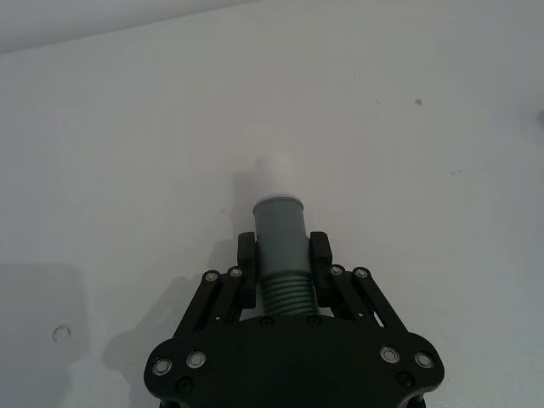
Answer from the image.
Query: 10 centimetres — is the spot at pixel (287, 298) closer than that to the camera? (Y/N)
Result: N
